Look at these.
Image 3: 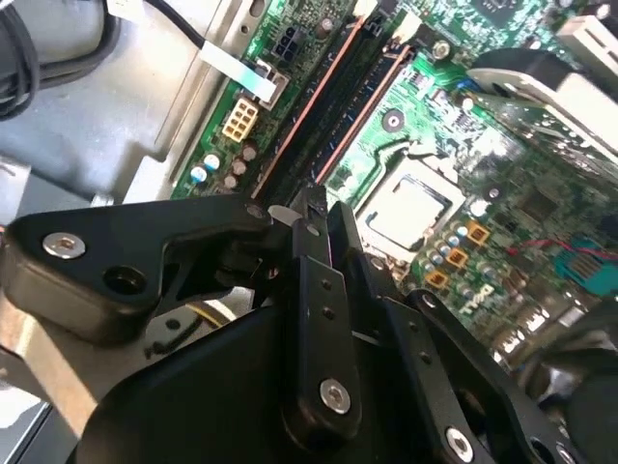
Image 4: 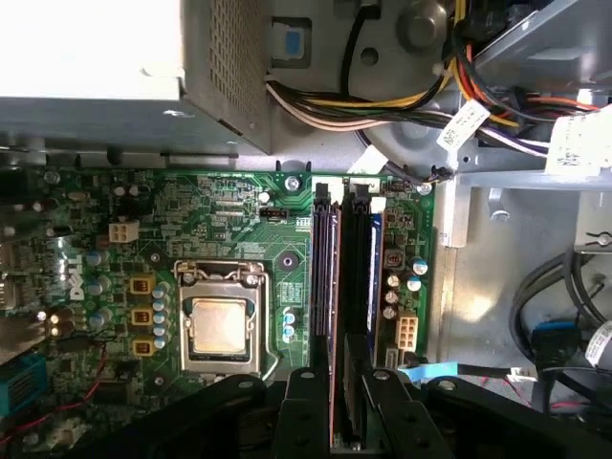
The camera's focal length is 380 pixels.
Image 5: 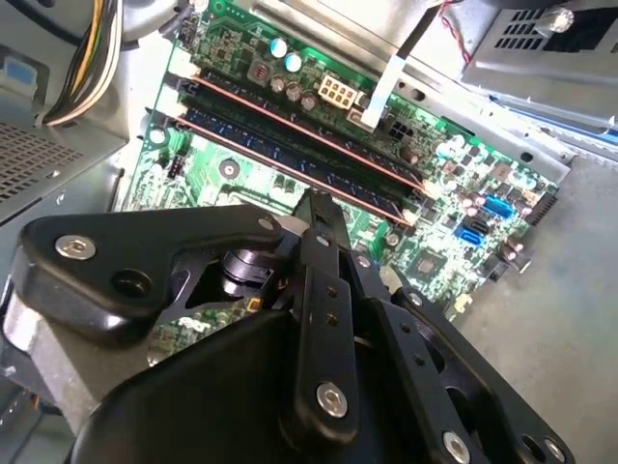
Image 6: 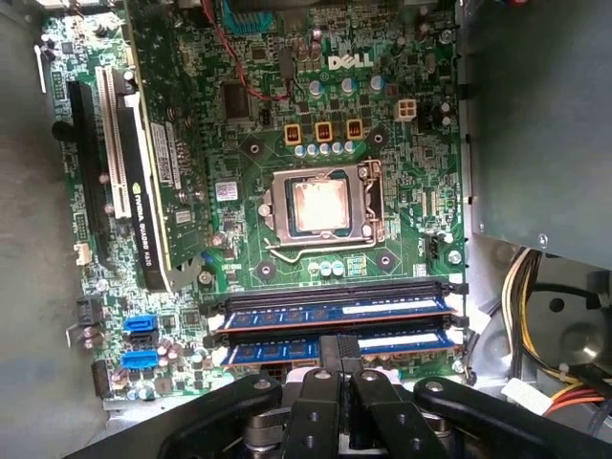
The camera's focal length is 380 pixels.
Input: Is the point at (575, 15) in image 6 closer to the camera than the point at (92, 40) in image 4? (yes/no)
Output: no
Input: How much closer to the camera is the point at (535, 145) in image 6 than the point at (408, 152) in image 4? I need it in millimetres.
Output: 46 mm
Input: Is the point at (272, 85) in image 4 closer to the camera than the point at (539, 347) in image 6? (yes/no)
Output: yes
